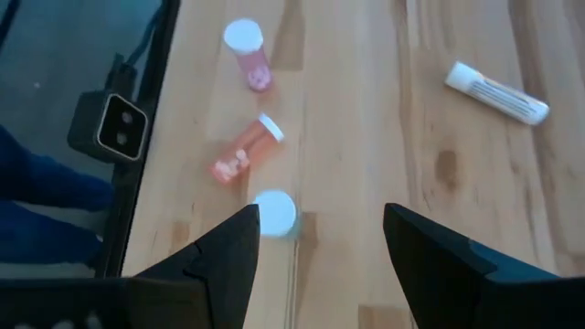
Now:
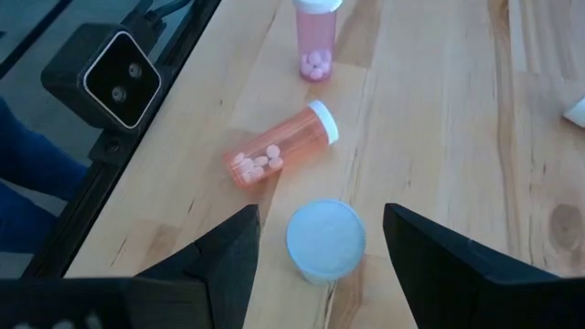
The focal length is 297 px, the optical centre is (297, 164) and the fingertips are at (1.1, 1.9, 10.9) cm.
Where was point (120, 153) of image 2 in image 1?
[132, 176]
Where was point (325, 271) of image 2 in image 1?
[291, 229]
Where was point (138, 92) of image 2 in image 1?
[133, 132]
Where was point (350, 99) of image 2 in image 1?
[289, 100]
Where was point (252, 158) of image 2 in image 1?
[227, 162]
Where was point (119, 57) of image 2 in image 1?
[114, 112]
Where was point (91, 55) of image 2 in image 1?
[97, 119]
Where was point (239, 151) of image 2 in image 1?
[217, 159]
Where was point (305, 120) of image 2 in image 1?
[258, 129]
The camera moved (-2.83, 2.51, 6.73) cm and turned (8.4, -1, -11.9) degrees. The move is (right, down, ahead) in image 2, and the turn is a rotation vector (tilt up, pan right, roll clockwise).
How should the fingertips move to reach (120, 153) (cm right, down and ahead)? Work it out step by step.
Same point in image 1: (132, 176)
Lens distortion: small
Corrected for the turn = (132, 176) rotated by (-8.4, 1, 11.9) degrees = (134, 186)
Shift in y = 186 − 153 = 33 px
Pixels from centre = 186 − 164 = 22 px
Depth = (focal length × move down − pixels from centre × move ahead) ÷ shift = (297 × 2.51 − 22 × 6.73) ÷ 33 = (745.47 − 148.06) ÷ 33 = 597.41 ÷ 33 = 18.1 cm
Right of the camera ≈ -11.0 cm
Down from the camera ≈ -0.7 cm
Offset = (right, down, depth) − fingertips = (-11.0, -0.7, 18.1) − (1.1, 1.9, 10.9) = (-12.1, -2.6, 7.2) cm
Between the fingers? no
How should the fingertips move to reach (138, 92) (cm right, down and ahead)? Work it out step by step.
Same point in image 1: (133, 132)
Lens distortion: small
Corrected for the turn = (133, 132) rotated by (-8.4, 1, 11.9) degrees = (147, 144)
Shift in y = 144 − 92 = 52 px
Pixels from centre = 144 − 164 = -20 px
Depth = (focal length × move down − pixels from centre × move ahead) ÷ shift = (297 × 2.51 − (-20) × 6.73) ÷ 52 = (745.47 − (-134.6)) ÷ 52 = 880.07 ÷ 52 = 16.9 cm
Right of the camera ≈ -9.2 cm
Down from the camera ≈ -4.1 cm
Offset = (right, down, depth) − fingertips = (-9.2, -4.1, 16.9) − (1.1, 1.9, 10.9) = (-10.3, -6.0, 6.0) cm
Between the fingers? no
